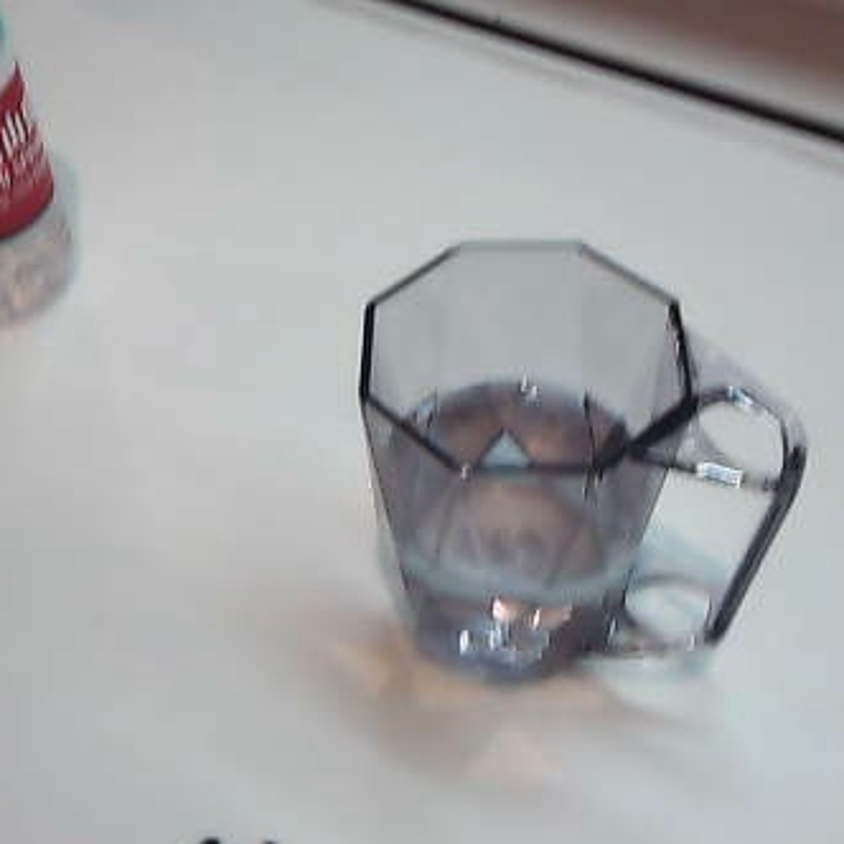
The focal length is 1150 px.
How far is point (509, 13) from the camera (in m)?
0.57
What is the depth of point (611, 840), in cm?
30.2
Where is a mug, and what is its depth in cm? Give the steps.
Location: (537, 385)
Endpoints: (557, 243), (616, 656)
Apparent size = √((616 − 557)² + (656 − 243)²) = 417 px
True size ≈ 11.7 cm
Depth = focal length × true size / apparent size = 1150 × 11.7 / 417 = 32.3 cm
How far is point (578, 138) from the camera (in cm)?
50.4
